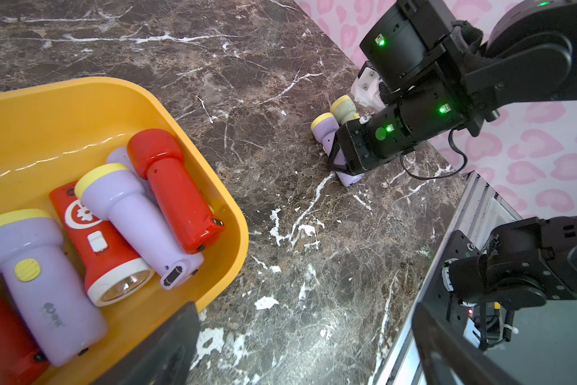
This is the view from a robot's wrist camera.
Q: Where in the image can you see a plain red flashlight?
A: <175, 190>
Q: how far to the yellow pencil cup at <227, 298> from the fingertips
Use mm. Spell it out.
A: Not visible
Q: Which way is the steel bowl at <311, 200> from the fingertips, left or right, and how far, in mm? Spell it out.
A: No steel bowl in this image
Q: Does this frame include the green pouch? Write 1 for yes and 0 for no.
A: 0
